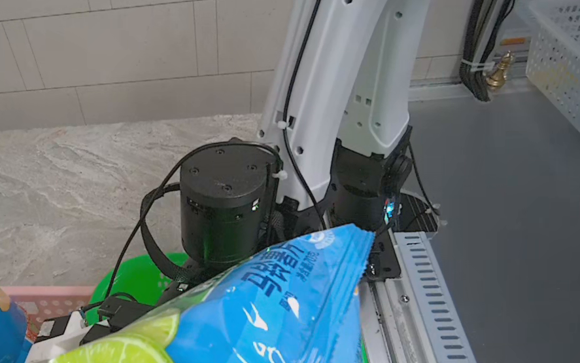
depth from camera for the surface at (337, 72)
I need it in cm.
33.5
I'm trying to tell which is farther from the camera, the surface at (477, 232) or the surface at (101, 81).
surface at (101, 81)
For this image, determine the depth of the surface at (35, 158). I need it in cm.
69.7
